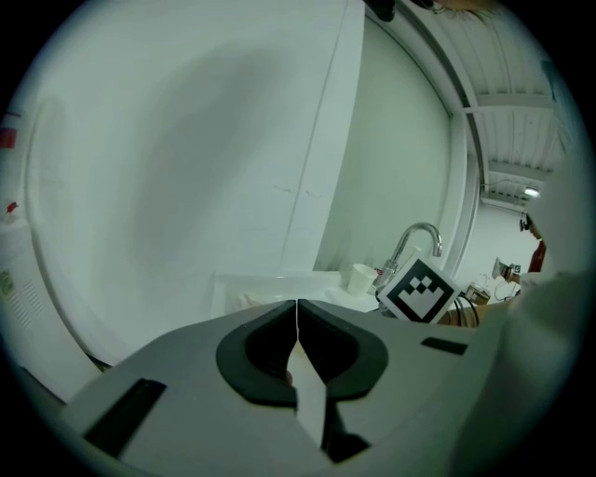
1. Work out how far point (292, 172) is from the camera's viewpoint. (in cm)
28.3 centimetres from the camera.
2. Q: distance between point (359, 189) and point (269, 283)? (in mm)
Somewhere around 498 millimetres.
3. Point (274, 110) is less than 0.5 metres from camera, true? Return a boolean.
True
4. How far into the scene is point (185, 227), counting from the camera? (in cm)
I'd estimate 23.8 centimetres.
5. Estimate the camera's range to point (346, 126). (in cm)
Close to 28.7 centimetres.
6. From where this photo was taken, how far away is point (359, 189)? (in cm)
About 53.8 centimetres from the camera.
